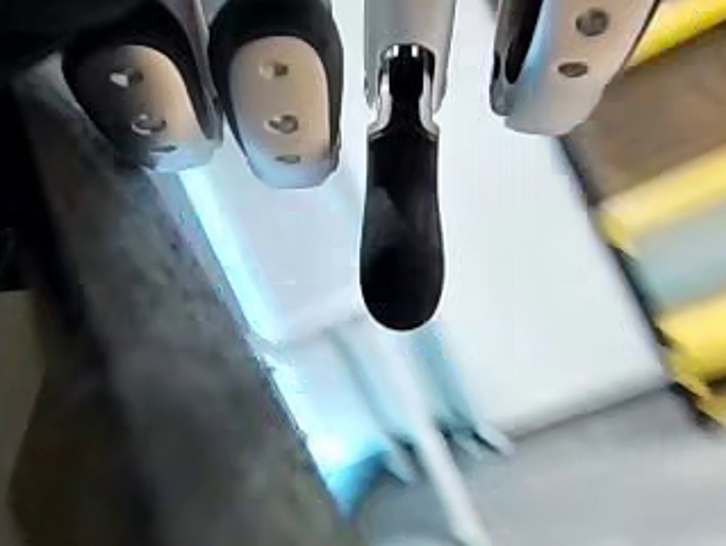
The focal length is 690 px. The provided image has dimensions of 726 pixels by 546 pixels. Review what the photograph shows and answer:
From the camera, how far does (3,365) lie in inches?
3.45

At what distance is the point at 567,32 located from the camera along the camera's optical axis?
104 millimetres

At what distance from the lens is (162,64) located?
3.55 inches

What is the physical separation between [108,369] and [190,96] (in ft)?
0.15

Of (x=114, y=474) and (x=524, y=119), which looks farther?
(x=524, y=119)

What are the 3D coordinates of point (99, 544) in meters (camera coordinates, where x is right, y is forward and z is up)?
(-0.030, 0.081, -0.031)

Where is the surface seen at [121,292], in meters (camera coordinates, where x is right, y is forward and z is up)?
(-0.031, 0.088, -0.002)

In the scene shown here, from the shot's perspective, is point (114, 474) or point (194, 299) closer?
point (114, 474)

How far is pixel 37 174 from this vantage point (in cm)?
9.0

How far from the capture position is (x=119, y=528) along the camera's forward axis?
0.08 meters

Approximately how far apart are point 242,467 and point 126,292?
0.03 metres

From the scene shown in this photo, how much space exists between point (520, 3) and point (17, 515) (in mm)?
100

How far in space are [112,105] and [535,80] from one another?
0.07m

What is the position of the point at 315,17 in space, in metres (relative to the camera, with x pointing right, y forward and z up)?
(-0.008, 0.105, 0.041)

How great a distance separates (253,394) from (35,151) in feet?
0.16

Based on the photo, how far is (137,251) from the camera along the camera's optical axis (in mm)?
96

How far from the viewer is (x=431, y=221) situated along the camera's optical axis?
140mm

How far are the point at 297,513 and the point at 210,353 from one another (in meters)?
0.03

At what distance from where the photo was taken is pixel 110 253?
9.0cm

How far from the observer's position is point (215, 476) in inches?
3.38

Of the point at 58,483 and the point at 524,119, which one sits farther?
the point at 524,119
